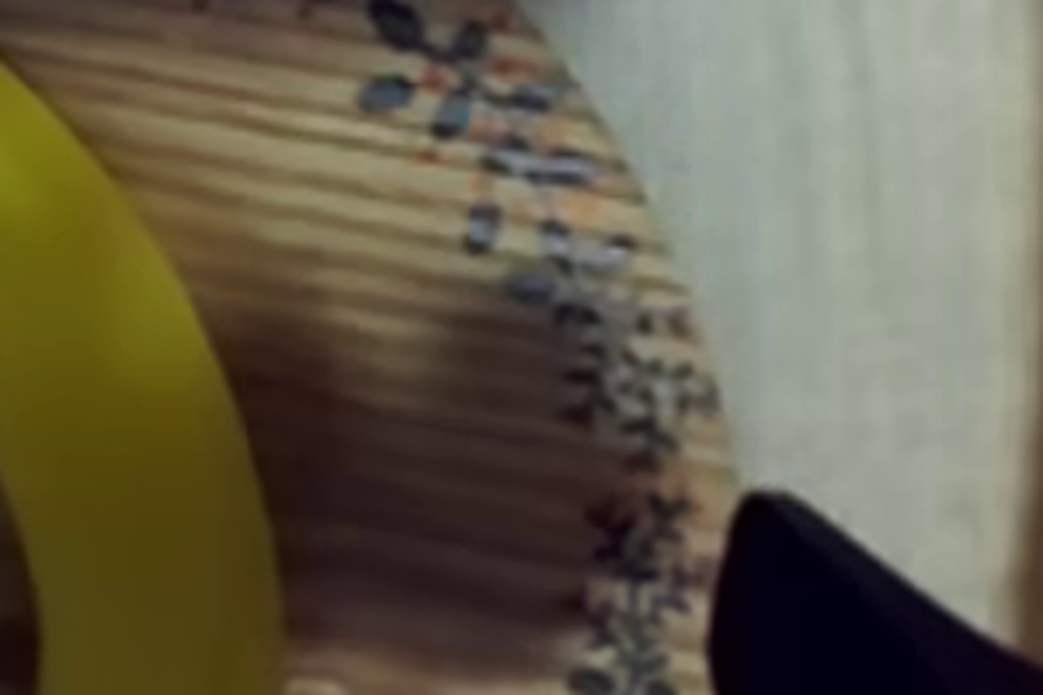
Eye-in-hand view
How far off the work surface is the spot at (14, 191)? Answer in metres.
0.034 m
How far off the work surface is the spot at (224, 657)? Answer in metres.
0.032 m
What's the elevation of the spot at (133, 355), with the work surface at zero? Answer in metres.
0.033 m
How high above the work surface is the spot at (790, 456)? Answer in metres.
0.000 m
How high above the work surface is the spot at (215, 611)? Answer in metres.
0.033 m
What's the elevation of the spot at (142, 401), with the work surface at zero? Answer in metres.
0.033 m
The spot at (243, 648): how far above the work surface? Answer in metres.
0.032 m
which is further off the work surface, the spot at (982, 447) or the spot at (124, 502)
the spot at (124, 502)
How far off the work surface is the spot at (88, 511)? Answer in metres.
0.034 m
